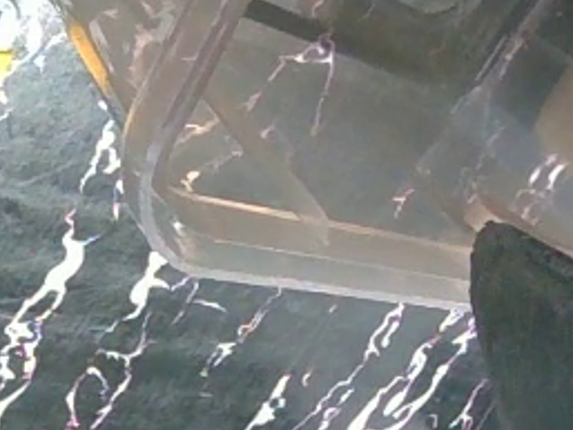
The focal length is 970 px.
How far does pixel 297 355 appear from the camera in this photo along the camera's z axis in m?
0.39

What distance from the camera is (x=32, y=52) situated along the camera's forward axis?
0.24 metres

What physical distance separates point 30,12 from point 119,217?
0.08m

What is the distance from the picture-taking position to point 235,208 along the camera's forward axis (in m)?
0.16

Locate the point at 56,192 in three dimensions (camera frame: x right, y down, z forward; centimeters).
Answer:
(-6.7, -0.6, 27.4)

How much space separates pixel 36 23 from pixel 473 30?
0.16 meters

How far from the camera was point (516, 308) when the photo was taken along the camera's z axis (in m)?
0.13

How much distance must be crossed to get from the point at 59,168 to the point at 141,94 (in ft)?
0.45

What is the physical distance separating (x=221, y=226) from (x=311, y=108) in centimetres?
15.7

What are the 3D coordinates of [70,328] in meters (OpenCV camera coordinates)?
(-0.070, 0.036, 0.311)

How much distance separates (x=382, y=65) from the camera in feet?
1.04

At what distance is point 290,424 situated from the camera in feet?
1.38

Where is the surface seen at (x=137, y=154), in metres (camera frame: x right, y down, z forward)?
(-0.022, -0.009, 0.142)

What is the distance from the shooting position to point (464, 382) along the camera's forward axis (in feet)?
1.59

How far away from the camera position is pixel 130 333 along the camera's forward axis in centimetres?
32.9

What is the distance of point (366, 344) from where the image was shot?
1.359ft
